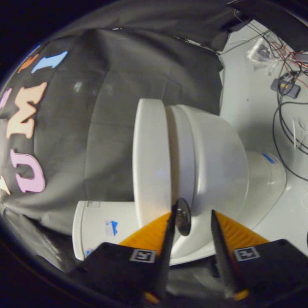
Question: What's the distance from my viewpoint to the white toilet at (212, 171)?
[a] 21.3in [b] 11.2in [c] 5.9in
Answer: c

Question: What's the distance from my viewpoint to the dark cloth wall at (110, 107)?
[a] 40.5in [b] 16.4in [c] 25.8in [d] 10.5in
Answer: c

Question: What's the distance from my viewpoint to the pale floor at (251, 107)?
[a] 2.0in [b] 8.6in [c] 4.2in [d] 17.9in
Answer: d

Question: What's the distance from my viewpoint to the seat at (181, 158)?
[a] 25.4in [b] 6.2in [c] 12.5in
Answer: b

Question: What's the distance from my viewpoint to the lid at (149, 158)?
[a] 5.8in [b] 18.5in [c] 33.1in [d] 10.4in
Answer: a

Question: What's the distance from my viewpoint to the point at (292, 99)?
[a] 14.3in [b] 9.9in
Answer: b

